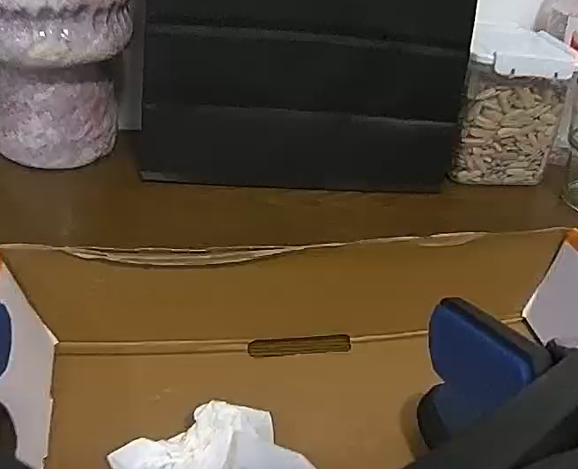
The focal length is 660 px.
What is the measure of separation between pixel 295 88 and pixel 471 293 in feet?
0.703

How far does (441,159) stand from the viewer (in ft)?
1.768

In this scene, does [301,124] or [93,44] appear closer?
[93,44]

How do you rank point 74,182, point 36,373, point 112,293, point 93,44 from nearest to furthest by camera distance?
point 36,373
point 112,293
point 93,44
point 74,182

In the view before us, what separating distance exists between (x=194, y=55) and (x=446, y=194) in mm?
243

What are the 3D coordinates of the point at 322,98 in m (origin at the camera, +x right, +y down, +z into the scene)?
(0.026, -0.105, 0.504)

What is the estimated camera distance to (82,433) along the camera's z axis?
29.9 centimetres

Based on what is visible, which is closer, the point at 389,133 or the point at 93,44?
the point at 93,44

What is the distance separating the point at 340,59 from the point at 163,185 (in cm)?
17.3

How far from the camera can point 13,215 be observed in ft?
1.504

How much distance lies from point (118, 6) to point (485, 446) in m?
0.475

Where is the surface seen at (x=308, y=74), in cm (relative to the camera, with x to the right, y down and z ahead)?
(1.6, -12.2, 49.4)

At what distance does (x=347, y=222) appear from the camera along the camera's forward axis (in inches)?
19.90

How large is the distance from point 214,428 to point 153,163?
0.927 ft

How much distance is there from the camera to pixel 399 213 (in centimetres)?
52.4

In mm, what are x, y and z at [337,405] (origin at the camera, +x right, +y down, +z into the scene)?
(26, 90, 338)

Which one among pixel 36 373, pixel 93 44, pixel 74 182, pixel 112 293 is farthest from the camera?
pixel 74 182

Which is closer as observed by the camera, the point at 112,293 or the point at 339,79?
the point at 112,293

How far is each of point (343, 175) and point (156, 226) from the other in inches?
6.33

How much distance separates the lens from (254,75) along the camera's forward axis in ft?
1.609

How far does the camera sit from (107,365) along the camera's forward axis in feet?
1.111

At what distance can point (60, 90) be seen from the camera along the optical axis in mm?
486

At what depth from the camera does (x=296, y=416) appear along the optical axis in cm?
32.9
